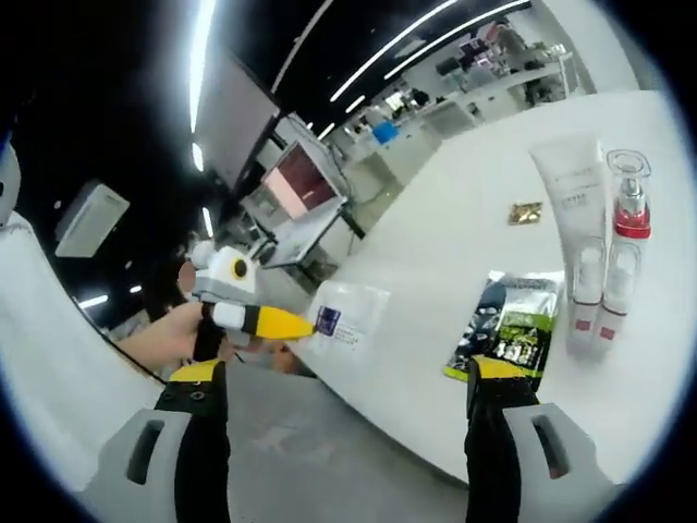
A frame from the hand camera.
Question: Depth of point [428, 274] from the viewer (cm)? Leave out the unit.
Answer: 39

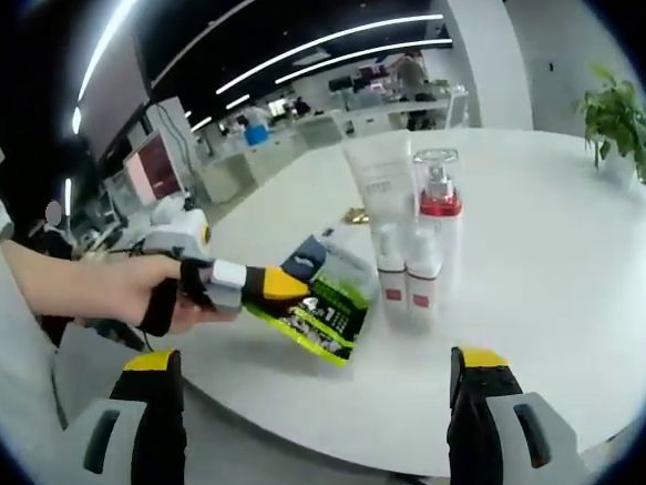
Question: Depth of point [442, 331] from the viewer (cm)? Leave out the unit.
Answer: 21

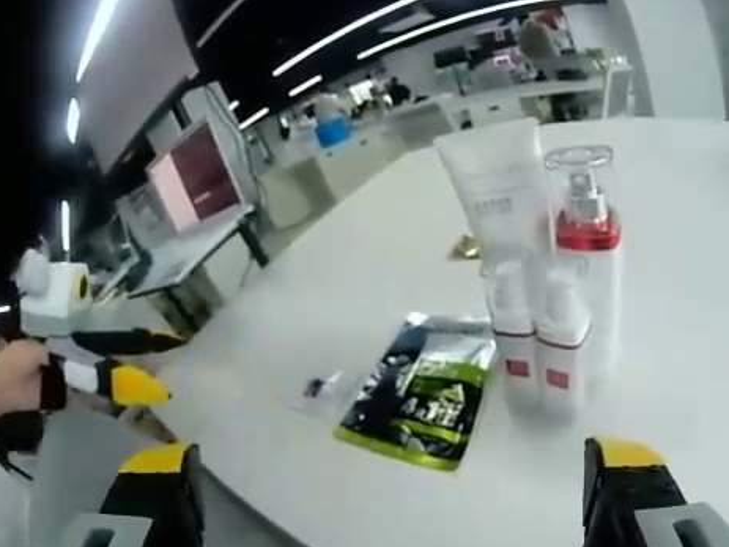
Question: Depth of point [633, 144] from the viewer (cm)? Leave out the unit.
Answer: 53

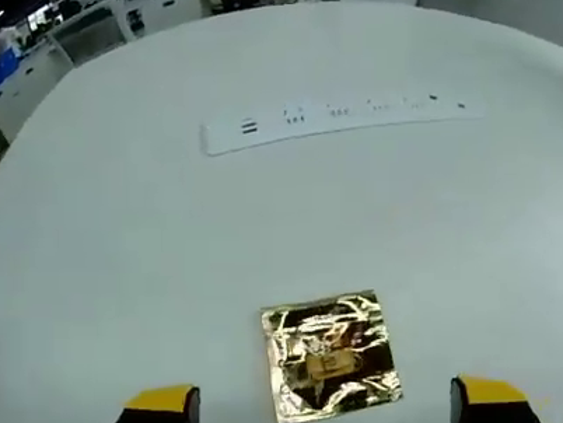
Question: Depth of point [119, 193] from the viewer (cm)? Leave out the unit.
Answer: 24

